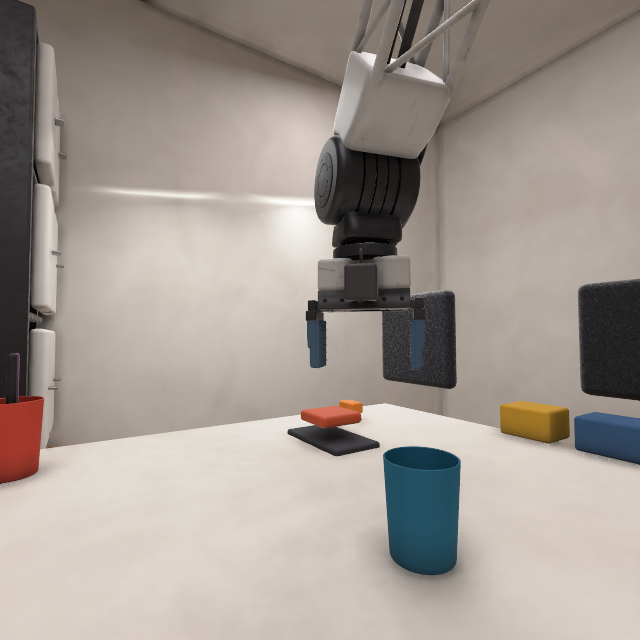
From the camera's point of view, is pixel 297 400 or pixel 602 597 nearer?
pixel 602 597

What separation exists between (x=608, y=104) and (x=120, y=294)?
2.88m

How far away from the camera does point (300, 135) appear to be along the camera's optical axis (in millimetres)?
2485

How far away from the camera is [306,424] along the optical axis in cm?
87.0

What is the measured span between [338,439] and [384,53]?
0.60 meters

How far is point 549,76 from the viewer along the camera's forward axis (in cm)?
245.3

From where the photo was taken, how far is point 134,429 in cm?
190.3

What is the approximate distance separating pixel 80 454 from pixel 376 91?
0.71 meters

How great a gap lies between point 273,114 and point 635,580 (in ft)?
8.59

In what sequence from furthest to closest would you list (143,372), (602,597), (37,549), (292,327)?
1. (292,327)
2. (143,372)
3. (37,549)
4. (602,597)

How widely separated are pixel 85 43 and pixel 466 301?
280.4 centimetres

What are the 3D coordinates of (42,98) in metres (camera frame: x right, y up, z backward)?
(-0.959, 0.765, -1.311)

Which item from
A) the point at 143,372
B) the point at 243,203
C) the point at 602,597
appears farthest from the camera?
the point at 243,203

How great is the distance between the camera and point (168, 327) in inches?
78.97

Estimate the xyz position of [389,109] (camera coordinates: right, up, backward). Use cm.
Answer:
(6.0, 18.2, -32.9)

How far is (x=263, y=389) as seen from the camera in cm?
228.2

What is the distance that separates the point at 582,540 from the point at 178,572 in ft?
1.27

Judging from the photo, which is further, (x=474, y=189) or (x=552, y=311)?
(x=474, y=189)

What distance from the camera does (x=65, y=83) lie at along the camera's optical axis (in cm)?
179.8

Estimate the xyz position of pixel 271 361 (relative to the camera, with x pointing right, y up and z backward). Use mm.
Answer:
(-296, -253, -2317)

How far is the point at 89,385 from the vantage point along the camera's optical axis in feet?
5.93

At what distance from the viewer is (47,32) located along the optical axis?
1.77 metres

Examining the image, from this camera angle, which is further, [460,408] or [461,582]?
[460,408]
